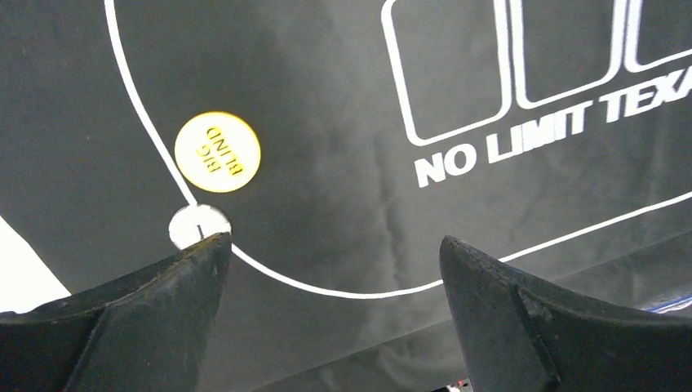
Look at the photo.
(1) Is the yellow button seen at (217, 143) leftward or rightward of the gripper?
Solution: From what I can see, left.
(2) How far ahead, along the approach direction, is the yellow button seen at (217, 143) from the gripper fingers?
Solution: 8.0 centimeters or so.
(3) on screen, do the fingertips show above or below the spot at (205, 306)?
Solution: The fingertips appear above the spot at (205, 306) in the picture.
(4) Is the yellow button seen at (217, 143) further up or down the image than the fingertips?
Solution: In the image, the yellow button seen at (217, 143) appears further up.
